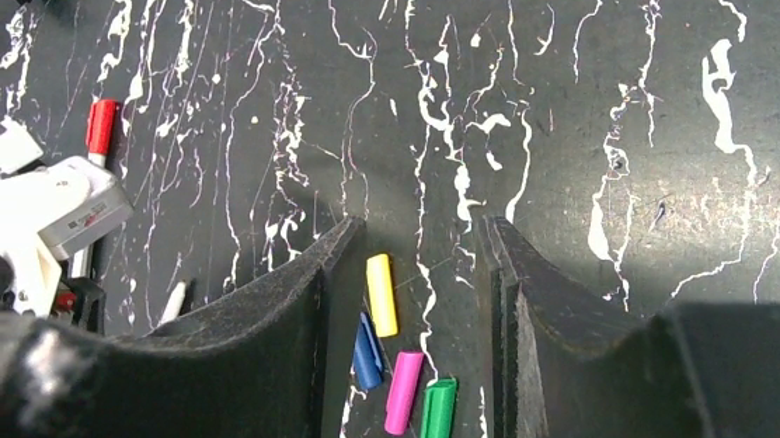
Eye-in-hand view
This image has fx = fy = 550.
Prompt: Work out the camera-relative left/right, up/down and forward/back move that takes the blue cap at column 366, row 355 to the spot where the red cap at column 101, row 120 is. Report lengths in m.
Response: left by 0.212 m, up by 0.133 m, forward by 0.112 m

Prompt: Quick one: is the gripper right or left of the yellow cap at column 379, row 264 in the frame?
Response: right

